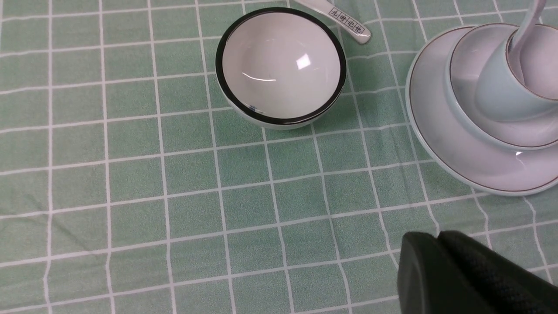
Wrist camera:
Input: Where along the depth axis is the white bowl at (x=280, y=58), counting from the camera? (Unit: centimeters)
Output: 36.9 centimeters
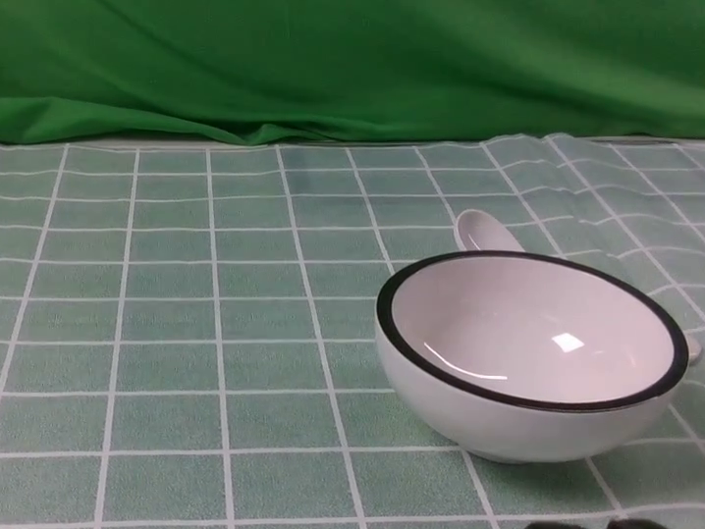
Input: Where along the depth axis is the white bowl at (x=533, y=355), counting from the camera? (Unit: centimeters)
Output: 36.4 centimeters
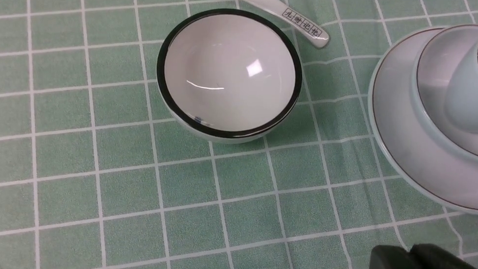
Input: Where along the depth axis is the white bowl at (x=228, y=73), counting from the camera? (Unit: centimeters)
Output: 37.2 centimeters
